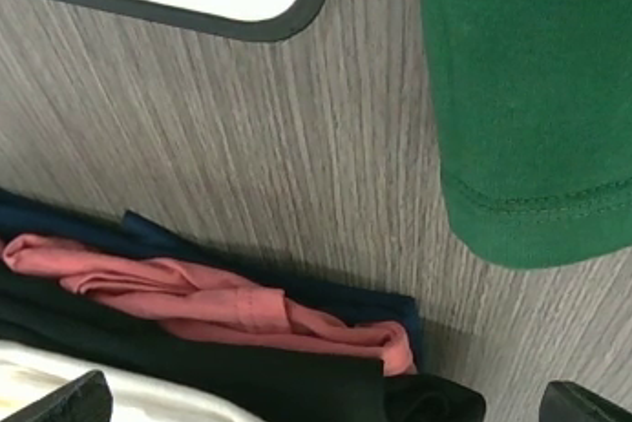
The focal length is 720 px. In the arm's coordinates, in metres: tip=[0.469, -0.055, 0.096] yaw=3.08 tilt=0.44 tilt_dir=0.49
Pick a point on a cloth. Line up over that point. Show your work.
Cloth: at (203, 304)
Spot straight below the gripper: (426, 162)
Error right in the picture ≈ -0.072 m
Error up in the picture ≈ -0.105 m
Picture right, in the arm's axes = (cos(yaw), sin(yaw)) = (cos(3.08), sin(3.08)) = (-0.998, 0.062)
Picture up, in the arm's axes = (-sin(yaw), cos(yaw)) = (-0.062, -0.998)
Move = error right · picture right + error up · picture up = -0.072 · (-0.998, 0.062) + (-0.105) · (-0.062, -0.998) = (0.078, 0.100) m
Target = tip + move = (0.469, -0.055) + (0.078, 0.100) = (0.547, 0.045) m
Distance to move = √(0.078² + 0.100²) = 0.127 m
Lined up before the move (within 0.02 m)? 0.127 ≥ 0.02, so no
